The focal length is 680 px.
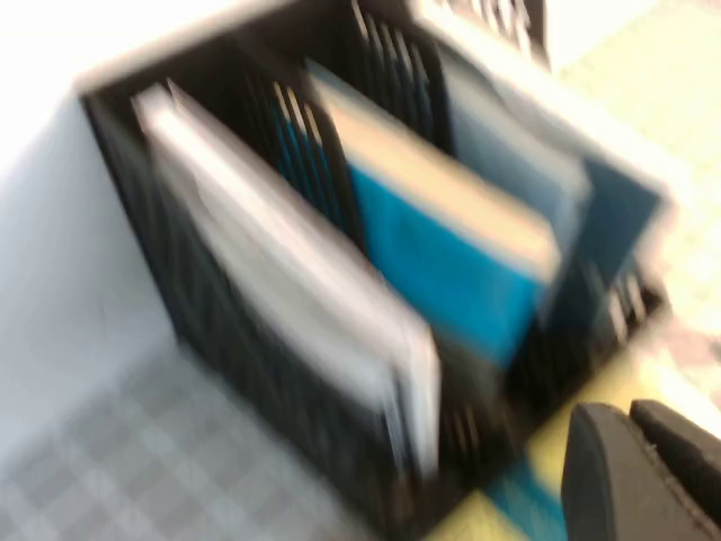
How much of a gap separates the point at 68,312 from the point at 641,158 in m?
0.39

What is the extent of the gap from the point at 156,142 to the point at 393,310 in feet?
0.51

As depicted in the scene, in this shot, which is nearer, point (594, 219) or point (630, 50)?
point (594, 219)

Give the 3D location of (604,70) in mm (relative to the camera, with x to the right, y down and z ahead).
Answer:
(301, -262, 840)

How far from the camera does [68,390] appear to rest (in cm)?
55.2

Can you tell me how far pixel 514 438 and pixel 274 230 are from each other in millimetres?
263

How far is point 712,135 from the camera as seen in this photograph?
0.77 meters

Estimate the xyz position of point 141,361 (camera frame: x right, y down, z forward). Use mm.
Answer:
(-180, 63, 572)

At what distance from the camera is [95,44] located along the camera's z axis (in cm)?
36.7

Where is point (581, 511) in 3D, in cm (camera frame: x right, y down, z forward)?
(3.4, 3.4, 10.3)

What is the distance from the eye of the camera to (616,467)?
0.09 meters

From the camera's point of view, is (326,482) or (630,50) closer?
(326,482)

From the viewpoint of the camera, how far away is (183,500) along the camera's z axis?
50.5cm

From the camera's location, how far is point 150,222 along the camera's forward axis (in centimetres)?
42.4

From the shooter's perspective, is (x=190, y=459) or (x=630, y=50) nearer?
(x=190, y=459)

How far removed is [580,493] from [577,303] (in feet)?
1.24

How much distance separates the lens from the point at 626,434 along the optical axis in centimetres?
9.7

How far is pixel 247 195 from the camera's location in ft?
0.98

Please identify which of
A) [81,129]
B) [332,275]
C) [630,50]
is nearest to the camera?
[332,275]

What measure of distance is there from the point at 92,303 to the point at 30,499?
14.8cm

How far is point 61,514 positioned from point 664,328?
1.695 feet

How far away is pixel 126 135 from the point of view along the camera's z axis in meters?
0.37

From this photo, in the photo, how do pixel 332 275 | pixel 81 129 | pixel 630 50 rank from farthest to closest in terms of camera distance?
pixel 630 50 > pixel 81 129 > pixel 332 275
